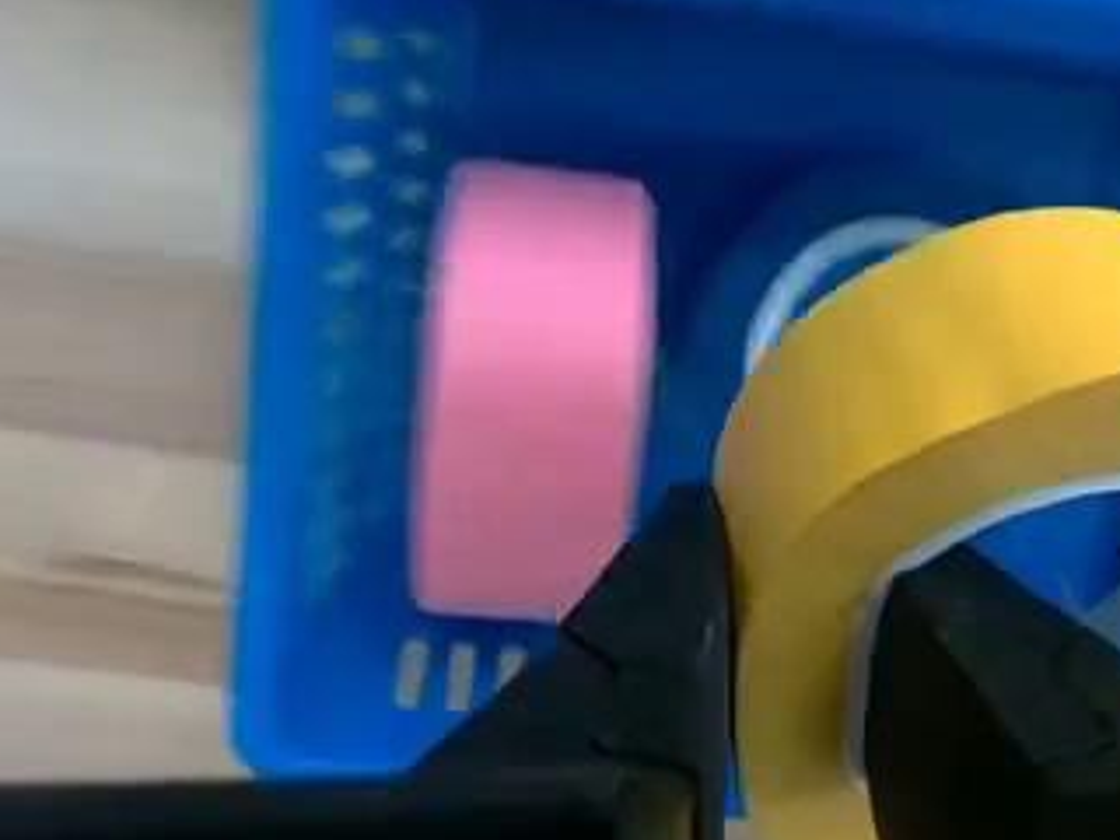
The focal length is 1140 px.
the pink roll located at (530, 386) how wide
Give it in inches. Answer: 1.0 inches
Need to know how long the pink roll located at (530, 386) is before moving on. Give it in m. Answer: 0.055 meters
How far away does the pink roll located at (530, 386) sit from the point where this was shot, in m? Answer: 0.128 meters
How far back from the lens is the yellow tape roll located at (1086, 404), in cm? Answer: 7.8 centimeters
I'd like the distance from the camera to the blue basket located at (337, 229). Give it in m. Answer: 0.130 meters
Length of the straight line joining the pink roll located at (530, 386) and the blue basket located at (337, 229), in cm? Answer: 2.9 centimeters
